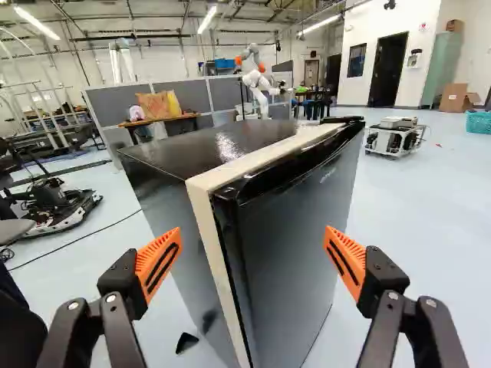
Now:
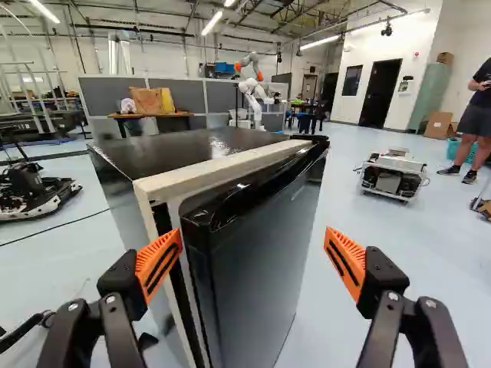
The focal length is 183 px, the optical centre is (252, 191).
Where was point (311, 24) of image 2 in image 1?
[307, 7]
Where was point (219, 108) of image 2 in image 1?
[224, 105]
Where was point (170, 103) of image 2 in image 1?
[177, 106]
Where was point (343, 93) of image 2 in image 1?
[348, 75]
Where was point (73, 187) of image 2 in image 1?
[94, 197]
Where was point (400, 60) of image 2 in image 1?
[407, 33]
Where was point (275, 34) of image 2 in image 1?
[271, 23]
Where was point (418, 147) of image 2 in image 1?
[434, 122]
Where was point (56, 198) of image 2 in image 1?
[80, 209]
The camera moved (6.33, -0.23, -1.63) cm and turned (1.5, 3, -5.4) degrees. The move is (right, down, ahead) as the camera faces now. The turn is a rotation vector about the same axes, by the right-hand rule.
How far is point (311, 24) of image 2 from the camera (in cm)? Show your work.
In image 1: (307, 7)
Lens distortion: small
Without the rotation = (307, 7) rotated by (-1.5, -3, 5.4) degrees = (312, 24)
Disparity in x = 312 - 311 = 1 px, too small to triangulate
Estimated depth ≈ 685.5 cm
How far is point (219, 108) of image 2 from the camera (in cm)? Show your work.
In image 1: (224, 105)
Lens distortion: small
Without the rotation = (224, 105) rotated by (-1.5, -3, 5.4) degrees = (223, 107)
Disparity in x = 223 - 219 = 4 px, too small to triangulate
Estimated depth ≈ 320.1 cm
